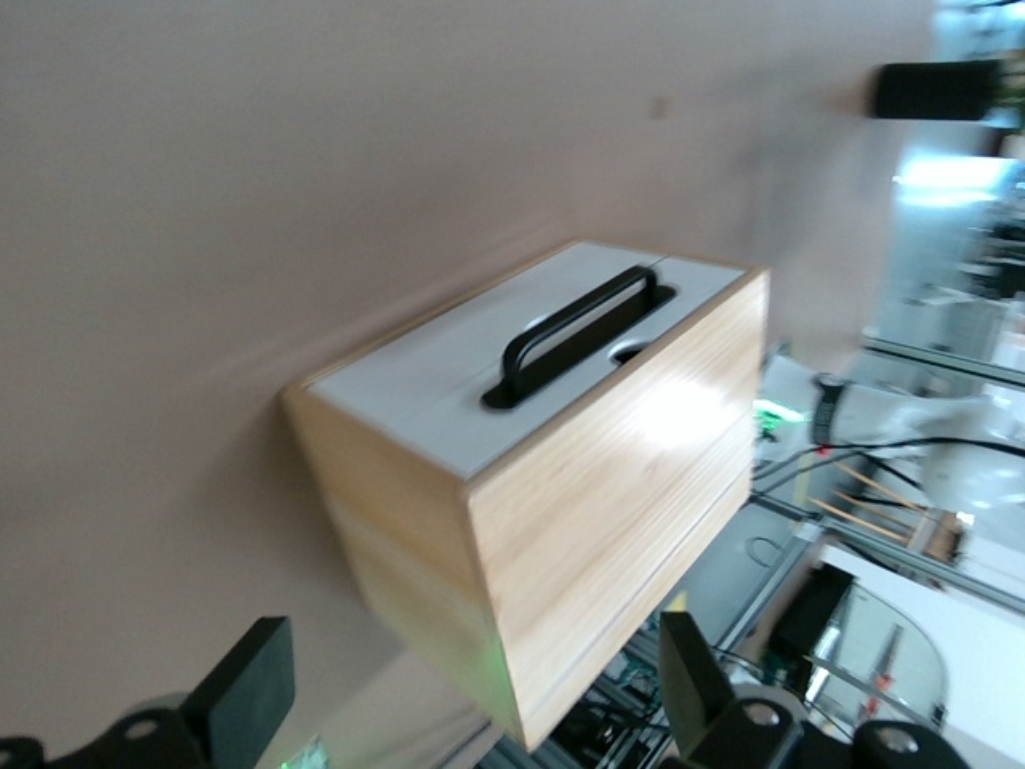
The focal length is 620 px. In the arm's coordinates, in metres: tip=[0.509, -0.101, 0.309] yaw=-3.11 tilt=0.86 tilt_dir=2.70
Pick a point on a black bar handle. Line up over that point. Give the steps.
Black bar handle: pixel (610, 289)
Where the gripper would land: (109, 344)
Offset right in the picture ≈ 0.276 m
Offset up in the picture ≈ 0.003 m
Picture right, in the arm's axes = (cos(yaw), sin(yaw)) = (cos(-3.11), sin(-3.11)) = (-1.000, -0.032)
Picture up, in the arm's axes = (-sin(yaw), cos(yaw)) = (0.032, -1.000)
Move = offset right · picture right + offset up · picture up = 0.276 · (-1.000, -0.032) + 0.003 · (0.032, -1.000) = (-0.276, -0.012) m
New position = tip + move = (0.509, -0.101) + (-0.276, -0.012) = (0.233, -0.113) m
Distance to move = √((-0.276)² + (-0.012)²) = 0.276 m
Lined up already (within 0.02 m)? 0.276 ≥ 0.02, so no
